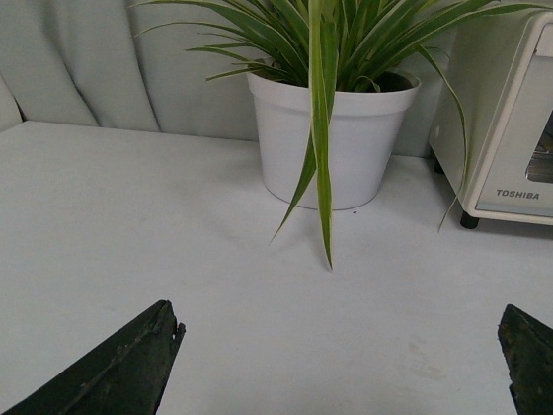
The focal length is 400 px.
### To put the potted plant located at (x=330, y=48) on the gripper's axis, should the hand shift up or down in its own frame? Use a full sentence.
To aim directly at the potted plant located at (x=330, y=48), the end effector must shift, in its own frame, up.

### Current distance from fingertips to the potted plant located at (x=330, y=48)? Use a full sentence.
The separation between the fingertips and the potted plant located at (x=330, y=48) measures 10.3 inches.

